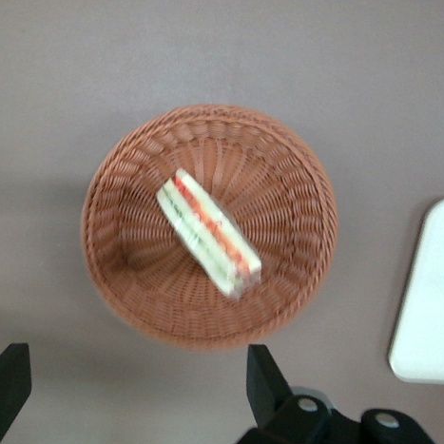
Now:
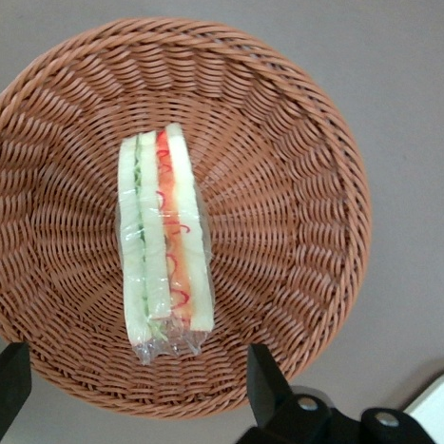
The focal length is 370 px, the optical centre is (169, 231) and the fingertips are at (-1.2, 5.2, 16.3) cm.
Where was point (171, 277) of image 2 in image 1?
[226, 251]
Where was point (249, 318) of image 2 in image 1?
[285, 247]
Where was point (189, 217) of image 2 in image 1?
[217, 215]
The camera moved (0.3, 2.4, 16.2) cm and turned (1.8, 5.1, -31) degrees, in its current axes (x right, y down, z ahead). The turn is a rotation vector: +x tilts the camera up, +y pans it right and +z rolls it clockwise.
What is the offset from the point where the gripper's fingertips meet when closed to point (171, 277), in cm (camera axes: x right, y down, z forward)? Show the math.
Match in image 1: (226, 251)
Lens distortion: small
With the camera's turn undone = (226, 251) rotated by (-1.8, -5.1, 31) degrees = (173, 280)
Parallax in y = 280 - 277 = 3 px, too small to triangulate
Depth ≈ 20.4 cm
Right of the camera = (x - centre x) * depth / focal length = (171 - 169) * 20.4 / 370 = 0.1 cm
Down from the camera = (y - centre y) * depth / focal length = (277 - 231) * 20.4 / 370 = 2.5 cm
From the fingertips = (right, down, depth) - fingertips = (0.1, 2.5, 20.4) - (-1.2, 5.2, 16.3) = (1.3, -2.7, 4.1) cm
Between the fingers? no
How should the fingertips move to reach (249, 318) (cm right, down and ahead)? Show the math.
Match in image 1: (285, 247)
Lens distortion: small
With the camera's turn undone = (285, 247) rotated by (-1.8, -5.1, 31) degrees = (224, 306)
Parallax in x = 224 - 249 = -25 px
Pixels from centre = 224 - 169 = 55 px
Depth = (focal length * move right - pixels from centre * move ahead) / parallax = (370 * 0.3 - 55 * 16.2) / (-25) = (111 - 891) / (-25) = -780 / (-25) = 31.2 cm
Right of the camera = (x - centre x) * depth / focal length = (249 - 169) * 31.2 / 370 = 6.7 cm
Down from the camera = (y - centre y) * depth / focal length = (318 - 231) * 31.2 / 370 = 7.3 cm
From the fingertips = (right, down, depth) - fingertips = (6.7, 7.3, 31.2) - (-1.2, 5.2, 16.3) = (7.9, 2.1, 14.9) cm
Between the fingers? no
